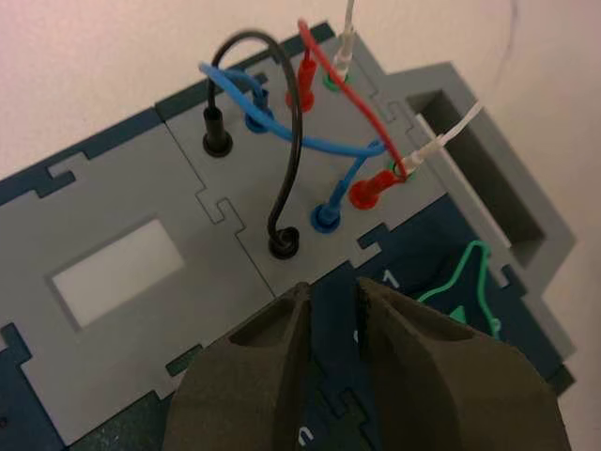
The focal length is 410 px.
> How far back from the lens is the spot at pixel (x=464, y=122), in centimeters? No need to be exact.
Close to 16cm.
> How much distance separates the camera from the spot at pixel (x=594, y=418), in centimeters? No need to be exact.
28cm from the camera.
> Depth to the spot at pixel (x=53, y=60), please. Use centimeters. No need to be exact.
27cm from the camera.
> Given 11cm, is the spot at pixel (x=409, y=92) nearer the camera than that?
No.
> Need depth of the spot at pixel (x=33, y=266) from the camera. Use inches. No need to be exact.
About 7in from the camera.
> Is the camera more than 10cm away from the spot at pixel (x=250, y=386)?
No.
